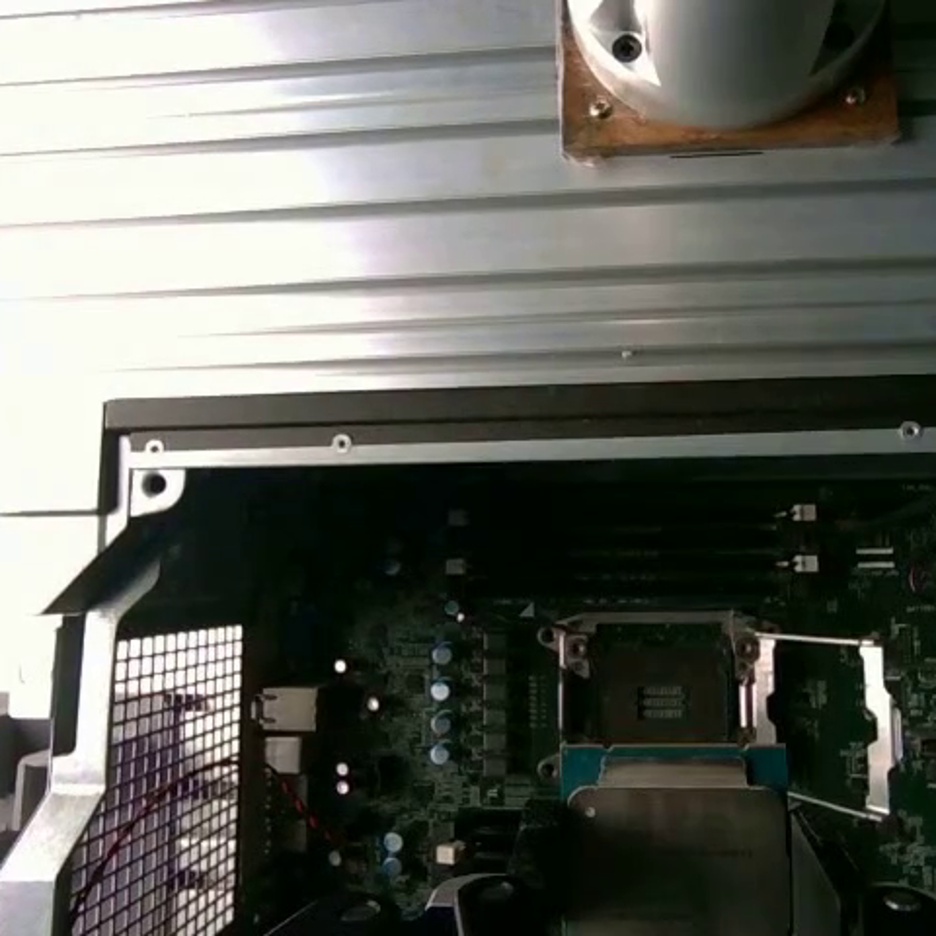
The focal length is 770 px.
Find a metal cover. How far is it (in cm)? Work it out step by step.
Pixel: (671, 862)
Endpoints: (574, 861), (788, 861)
Size in pixels = 788 - 574 = 214 px
Physical size ≈ 3.7 cm
Distance = focal length · physical size / size in pixels = 770 · 3.7 / 214 = 13.3 cm
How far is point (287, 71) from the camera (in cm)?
39.2
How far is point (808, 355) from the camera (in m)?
0.353
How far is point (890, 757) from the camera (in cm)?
25.9
